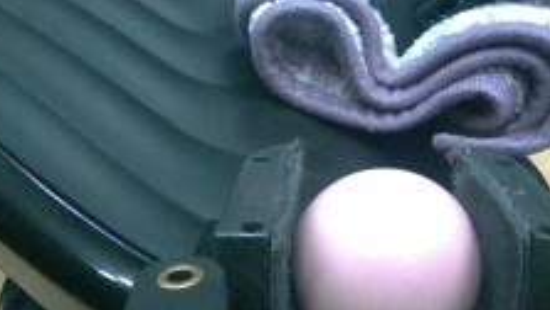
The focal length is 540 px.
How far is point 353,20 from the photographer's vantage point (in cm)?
15.6

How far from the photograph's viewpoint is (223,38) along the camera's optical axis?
188mm

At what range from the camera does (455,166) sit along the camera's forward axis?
10.3 centimetres

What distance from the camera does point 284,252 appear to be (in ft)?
0.268

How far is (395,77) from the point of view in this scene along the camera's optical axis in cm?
15.8

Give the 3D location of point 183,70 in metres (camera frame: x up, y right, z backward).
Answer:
(0.026, -0.027, -0.170)

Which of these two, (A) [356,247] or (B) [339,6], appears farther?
(B) [339,6]

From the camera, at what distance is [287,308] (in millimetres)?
83

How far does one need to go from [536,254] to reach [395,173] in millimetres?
29

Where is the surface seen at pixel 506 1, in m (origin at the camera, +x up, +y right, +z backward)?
(0.046, 0.070, -0.156)

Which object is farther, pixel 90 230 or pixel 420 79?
pixel 420 79

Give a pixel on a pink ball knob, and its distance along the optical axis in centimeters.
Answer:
[385,262], 8.1 centimeters

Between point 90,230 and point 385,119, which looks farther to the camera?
point 385,119

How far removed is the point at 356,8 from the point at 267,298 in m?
0.103

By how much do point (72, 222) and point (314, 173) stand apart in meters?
0.061

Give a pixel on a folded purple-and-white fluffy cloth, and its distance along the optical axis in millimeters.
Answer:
(422,65), 155 millimeters

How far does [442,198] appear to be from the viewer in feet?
0.293

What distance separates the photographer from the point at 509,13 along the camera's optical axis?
15.0 centimetres

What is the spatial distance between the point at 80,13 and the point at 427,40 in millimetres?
108
